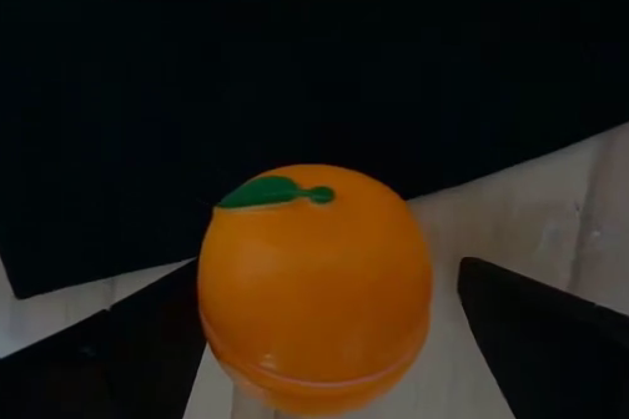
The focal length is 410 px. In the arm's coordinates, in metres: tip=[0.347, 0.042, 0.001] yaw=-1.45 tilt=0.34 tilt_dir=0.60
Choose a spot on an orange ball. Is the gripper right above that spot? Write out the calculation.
Orange ball: pixel (316, 264)
Spot straight below the gripper: (340, 281)
Gap right in the picture ≈ -0.003 m
Gap up in the picture ≈ 0.009 m
Picture right, in the arm's axes = (cos(yaw), sin(yaw)) = (cos(-1.45), sin(-1.45)) = (0.121, -0.993)
Picture up, in the arm's axes = (-sin(yaw), cos(yaw)) = (0.993, 0.121)
Move = gap right · picture right + gap up · picture up = -0.003 · (0.121, -0.993) + 0.009 · (0.993, 0.121) = (0.009, 0.004) m
Goal = tip + move = (0.347, 0.042) + (0.009, 0.004) = (0.356, 0.046) m
Distance to move = √(0.009² + 0.004²) = 0.010 m
Lined up (within 0.02 m)? 0.010 < 0.02, so yes
